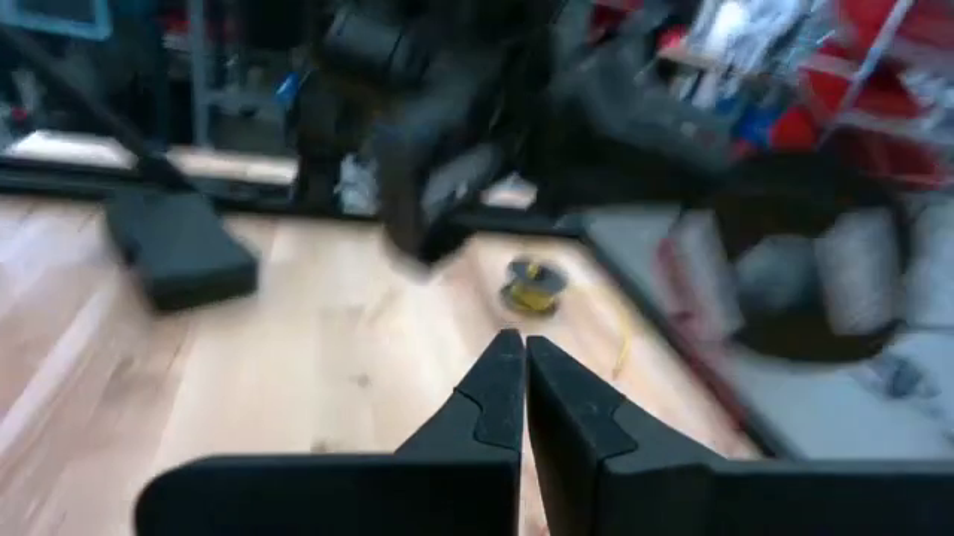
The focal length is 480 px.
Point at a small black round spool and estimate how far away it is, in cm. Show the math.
Position in the image: (531, 291)
Edge pixels: (525, 313), (541, 262)
Apparent size = √((541 - 525)² + (313 - 262)²) = 53 px
Physical size ≈ 6.2 cm
Distance = focal length · physical size / apparent size = 480 · 6.2 / 53 = 56.2 cm
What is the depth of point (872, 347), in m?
0.135
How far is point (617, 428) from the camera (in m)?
0.065
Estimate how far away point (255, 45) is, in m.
2.482
